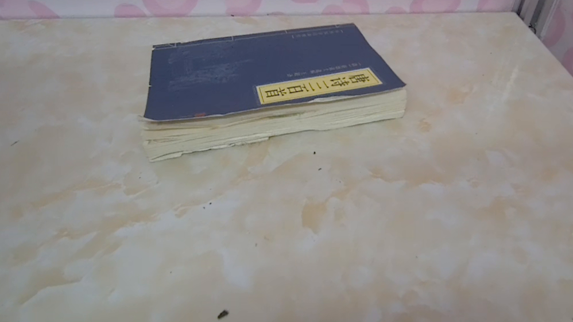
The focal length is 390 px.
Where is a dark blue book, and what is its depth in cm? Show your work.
Position in the image: (266, 78)
Endpoints: (145, 105), (388, 64)
Size in the image = sqrt((388 - 145)**2 + (105 - 64)**2) = 246 px
Actual size ~ 18.5 cm
Depth = focal length * actual size / size in the image = 390 * 18.5 / 246 = 29.3 cm
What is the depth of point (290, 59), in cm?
32.5
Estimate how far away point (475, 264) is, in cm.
21.3
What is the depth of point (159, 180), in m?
0.245
